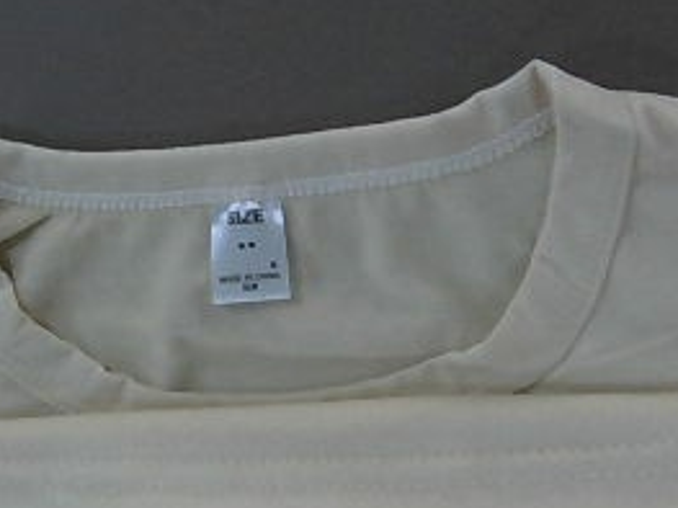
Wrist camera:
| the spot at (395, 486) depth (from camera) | 0.306 metres |
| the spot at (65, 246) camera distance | 0.322 metres |
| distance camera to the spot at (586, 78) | 0.288 metres |
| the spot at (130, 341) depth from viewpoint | 0.325 metres |
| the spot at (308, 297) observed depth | 0.312 metres |
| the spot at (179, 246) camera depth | 0.314 metres |
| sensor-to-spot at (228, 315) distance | 0.317 metres |
